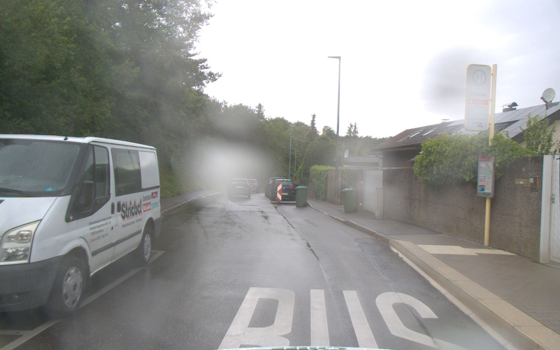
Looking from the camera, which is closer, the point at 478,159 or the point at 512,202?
the point at 512,202

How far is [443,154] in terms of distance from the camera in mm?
11912

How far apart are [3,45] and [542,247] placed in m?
10.6

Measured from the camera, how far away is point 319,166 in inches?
1297

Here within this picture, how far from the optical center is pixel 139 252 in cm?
767

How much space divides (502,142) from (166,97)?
18.7 metres

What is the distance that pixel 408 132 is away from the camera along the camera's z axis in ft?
137

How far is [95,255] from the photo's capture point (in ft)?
17.9

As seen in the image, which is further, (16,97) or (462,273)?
(16,97)

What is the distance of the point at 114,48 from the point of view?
11.5 m

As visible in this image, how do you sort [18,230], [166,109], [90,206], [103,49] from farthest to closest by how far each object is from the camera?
[166,109], [103,49], [90,206], [18,230]

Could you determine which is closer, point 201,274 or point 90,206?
point 90,206

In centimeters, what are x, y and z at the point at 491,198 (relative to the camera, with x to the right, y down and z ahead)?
(436, 53, 994)

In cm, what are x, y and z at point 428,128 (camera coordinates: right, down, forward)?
(1175, -341, 3835)

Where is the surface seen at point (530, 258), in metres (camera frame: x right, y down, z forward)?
(4.44, 1.49, 8.50)

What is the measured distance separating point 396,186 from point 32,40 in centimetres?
1238

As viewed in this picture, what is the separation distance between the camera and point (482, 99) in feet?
30.8

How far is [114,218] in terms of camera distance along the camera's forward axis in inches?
243

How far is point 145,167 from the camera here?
25.2ft

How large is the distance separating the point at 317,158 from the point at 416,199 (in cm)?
2334

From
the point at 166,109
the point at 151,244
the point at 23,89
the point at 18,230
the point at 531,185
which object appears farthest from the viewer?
the point at 166,109

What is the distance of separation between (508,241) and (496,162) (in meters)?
1.54

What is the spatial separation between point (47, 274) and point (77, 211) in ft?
2.44
